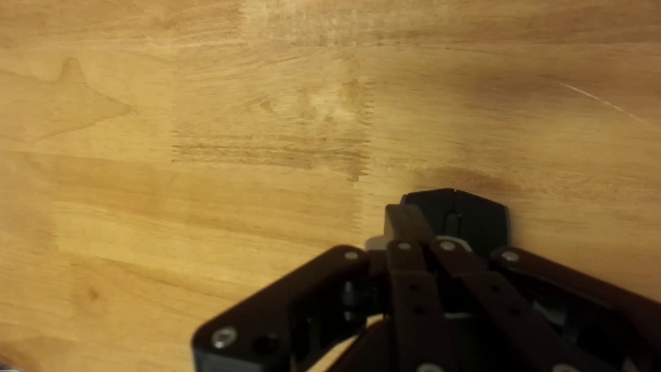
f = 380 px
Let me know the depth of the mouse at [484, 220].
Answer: 19.1 cm.
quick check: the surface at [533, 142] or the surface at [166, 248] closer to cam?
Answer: The surface at [533, 142].
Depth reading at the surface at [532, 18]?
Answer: 18.6 cm.
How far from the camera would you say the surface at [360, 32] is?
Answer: 21.1 cm.
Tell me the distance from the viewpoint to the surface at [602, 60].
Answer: 18.0 cm.
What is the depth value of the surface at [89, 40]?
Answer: 26.6 cm.
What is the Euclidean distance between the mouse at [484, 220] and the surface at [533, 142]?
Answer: 4.8 cm.
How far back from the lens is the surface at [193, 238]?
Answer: 26.6 cm.
